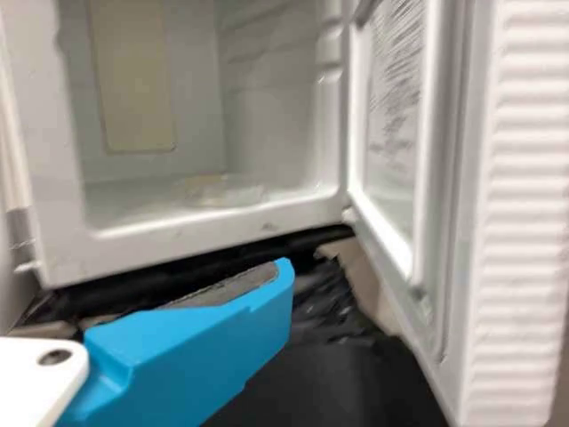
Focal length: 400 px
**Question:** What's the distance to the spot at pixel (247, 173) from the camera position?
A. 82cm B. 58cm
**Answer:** B

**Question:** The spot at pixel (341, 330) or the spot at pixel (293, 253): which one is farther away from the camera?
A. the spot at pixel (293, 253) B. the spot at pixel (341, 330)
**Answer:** A

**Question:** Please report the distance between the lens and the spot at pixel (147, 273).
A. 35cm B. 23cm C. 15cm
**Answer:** A

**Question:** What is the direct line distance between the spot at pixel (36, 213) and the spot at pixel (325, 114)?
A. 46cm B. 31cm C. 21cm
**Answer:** B

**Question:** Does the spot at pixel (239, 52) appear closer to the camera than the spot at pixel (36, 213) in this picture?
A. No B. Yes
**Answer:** A

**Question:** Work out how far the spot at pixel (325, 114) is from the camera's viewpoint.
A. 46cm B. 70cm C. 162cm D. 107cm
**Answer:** A

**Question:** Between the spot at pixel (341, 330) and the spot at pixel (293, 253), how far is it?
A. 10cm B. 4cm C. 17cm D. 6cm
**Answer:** A

